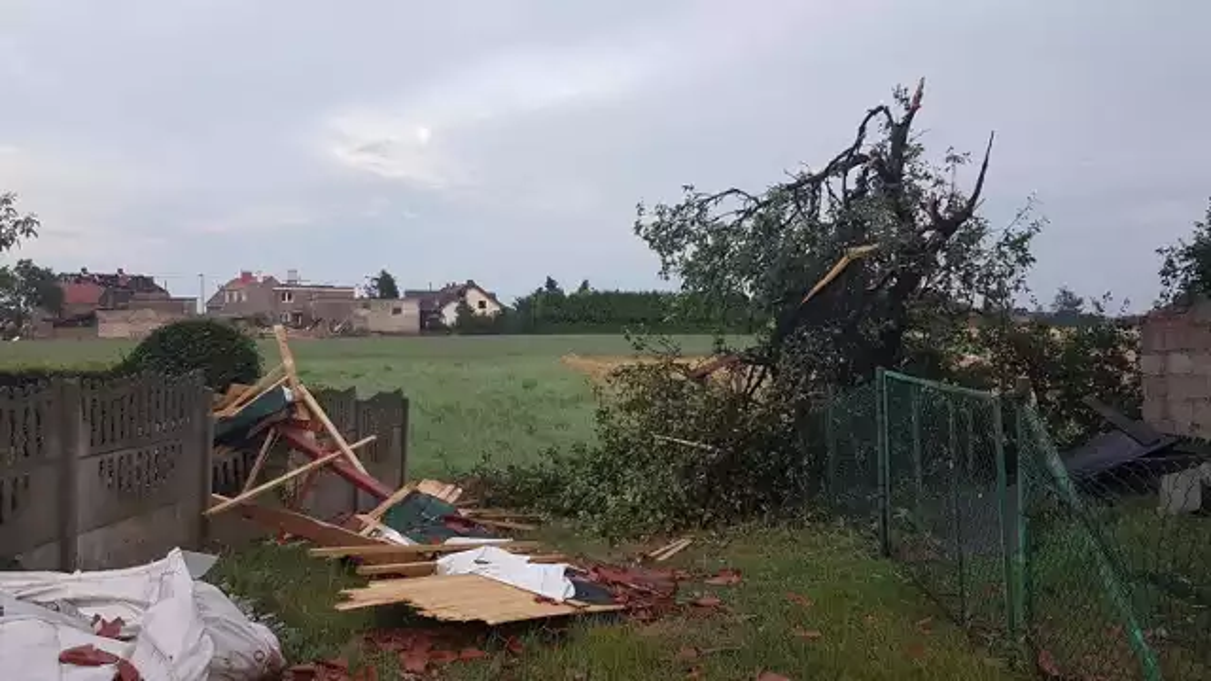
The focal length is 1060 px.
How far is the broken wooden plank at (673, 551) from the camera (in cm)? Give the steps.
Edge pixels: (652, 559), (693, 540)
Physical size ≈ 35.9 cm
Size in the image = √((693 - 652)² + (559 - 540)²) = 45 px
Distance from the camera = focal length · physical size / size in the image = 1060 · 35.9 / 45 = 845.6 cm
